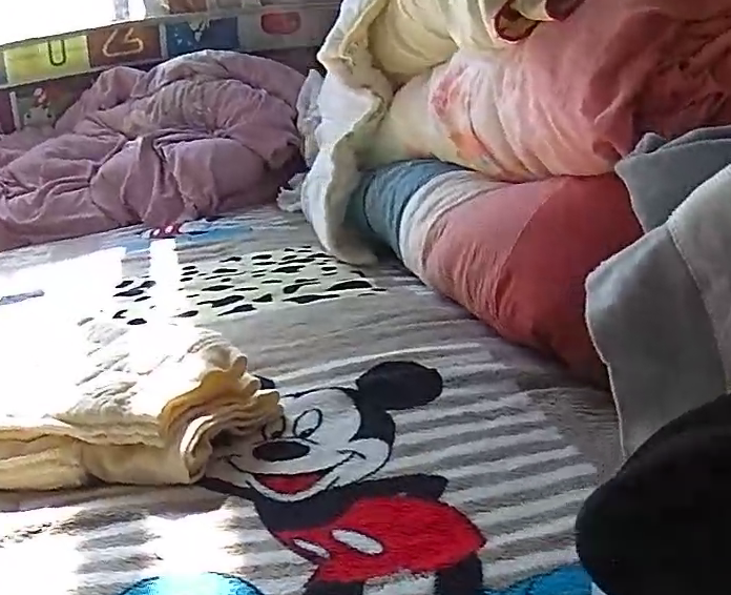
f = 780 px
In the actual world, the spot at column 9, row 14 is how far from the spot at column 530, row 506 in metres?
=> 1.670
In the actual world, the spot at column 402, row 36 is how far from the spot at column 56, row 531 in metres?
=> 0.641
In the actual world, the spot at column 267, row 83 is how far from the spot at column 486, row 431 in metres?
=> 1.176
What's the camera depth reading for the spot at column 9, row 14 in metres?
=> 1.552
